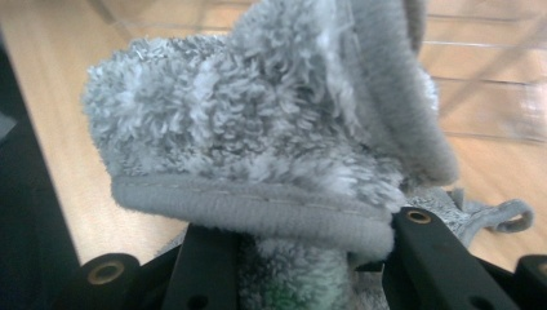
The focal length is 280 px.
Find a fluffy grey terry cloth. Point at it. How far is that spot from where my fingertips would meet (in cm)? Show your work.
Where the fingertips would meet: pixel (295, 171), depth ~ 11.2 cm
Fluffy grey terry cloth: pixel (268, 138), depth ~ 6.7 cm
Forward = object depth - fingertip depth = 6.7 - 11.2 = -4.5 cm
Right of the fingertips ~ -1.0 cm
Down from the fingertips ~ -1.0 cm
Distance = sqrt(forward**2 + right**2 + down**2) = sqrt((-4.5)**2 + (-1.0)**2 + (-1.0)**2) = 4.7 cm
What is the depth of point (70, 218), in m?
0.172
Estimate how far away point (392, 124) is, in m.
0.065
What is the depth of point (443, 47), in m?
0.202
